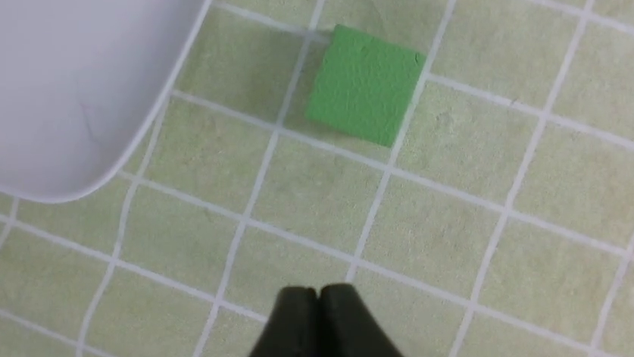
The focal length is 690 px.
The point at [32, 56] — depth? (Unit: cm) approx. 28.8 centimetres
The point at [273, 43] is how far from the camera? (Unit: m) approx. 0.286 metres
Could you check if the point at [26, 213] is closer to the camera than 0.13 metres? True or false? false
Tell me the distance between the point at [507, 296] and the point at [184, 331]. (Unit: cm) approx. 13.9 centimetres
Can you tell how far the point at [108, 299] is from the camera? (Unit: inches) approx. 12.0 inches
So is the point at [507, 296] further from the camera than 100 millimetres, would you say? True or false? true
